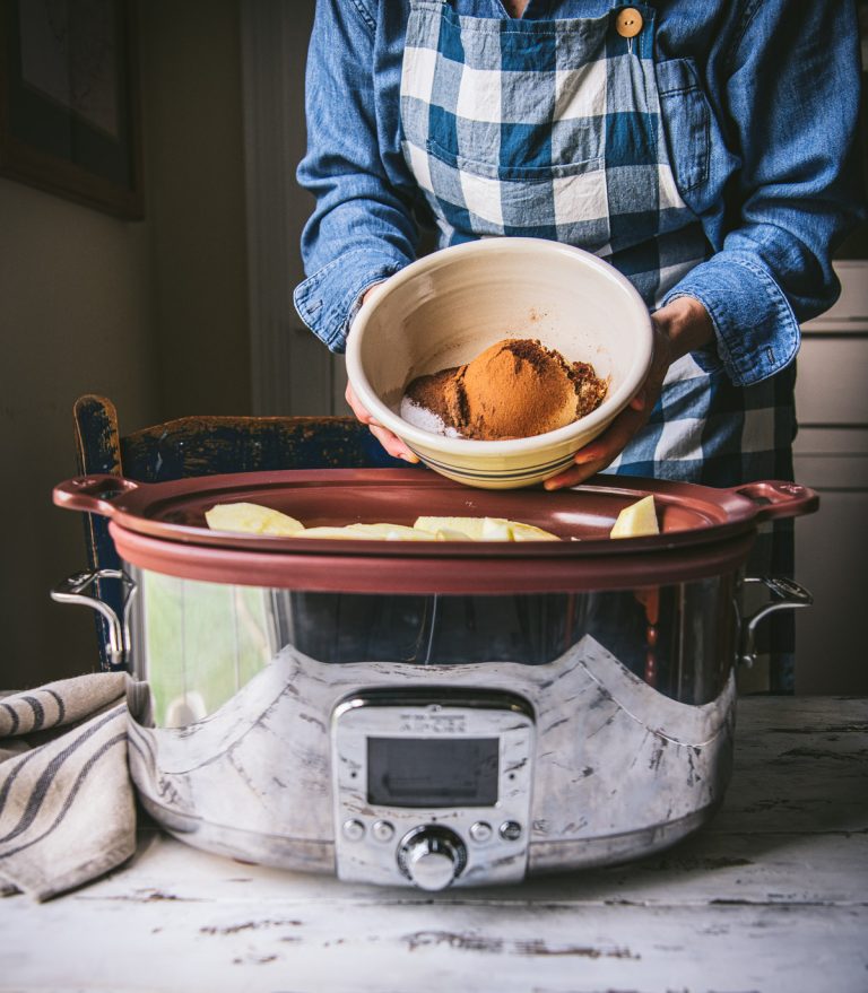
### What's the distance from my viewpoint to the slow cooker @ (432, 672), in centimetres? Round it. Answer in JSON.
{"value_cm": 72}

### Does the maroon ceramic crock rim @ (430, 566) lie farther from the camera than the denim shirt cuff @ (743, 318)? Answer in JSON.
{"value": false}

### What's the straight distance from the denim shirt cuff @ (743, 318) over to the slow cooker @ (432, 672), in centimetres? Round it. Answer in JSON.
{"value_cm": 50}

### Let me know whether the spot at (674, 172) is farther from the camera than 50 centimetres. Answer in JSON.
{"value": true}

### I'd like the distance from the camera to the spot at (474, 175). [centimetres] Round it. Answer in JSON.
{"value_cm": 121}

